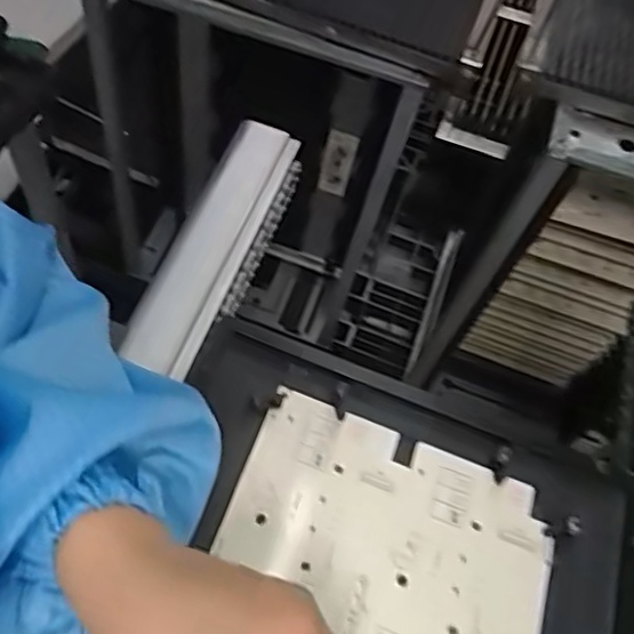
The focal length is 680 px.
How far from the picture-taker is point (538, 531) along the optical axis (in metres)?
0.399

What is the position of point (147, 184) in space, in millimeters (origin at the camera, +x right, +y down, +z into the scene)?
(-288, -225, 1117)

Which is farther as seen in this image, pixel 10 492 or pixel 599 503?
pixel 599 503

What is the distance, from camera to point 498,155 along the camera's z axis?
107.4cm

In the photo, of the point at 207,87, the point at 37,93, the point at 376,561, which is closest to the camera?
the point at 376,561

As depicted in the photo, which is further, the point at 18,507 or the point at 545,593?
the point at 545,593

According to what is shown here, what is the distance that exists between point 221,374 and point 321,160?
0.536 m

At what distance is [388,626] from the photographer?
0.369 metres

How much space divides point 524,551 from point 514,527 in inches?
0.51

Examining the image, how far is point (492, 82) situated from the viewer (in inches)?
46.62

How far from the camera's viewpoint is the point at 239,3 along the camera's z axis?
0.610m

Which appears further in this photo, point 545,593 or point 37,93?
point 37,93

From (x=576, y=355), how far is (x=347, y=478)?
2.171 feet

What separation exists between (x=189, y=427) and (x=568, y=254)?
0.594 m

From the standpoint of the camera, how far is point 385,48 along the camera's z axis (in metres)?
0.595

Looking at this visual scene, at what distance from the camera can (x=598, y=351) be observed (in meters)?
0.942

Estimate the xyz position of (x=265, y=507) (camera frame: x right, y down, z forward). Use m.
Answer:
(-0.030, 0.106, 0.389)

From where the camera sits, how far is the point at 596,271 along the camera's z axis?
0.804 meters

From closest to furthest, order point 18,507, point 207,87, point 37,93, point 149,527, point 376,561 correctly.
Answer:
point 18,507 → point 149,527 → point 376,561 → point 37,93 → point 207,87

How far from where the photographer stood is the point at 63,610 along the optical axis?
0.298 meters

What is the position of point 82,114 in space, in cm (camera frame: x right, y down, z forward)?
(-37.7, -32.5, 104.3)

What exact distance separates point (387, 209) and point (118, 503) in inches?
42.41

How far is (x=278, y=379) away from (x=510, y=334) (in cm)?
64.3
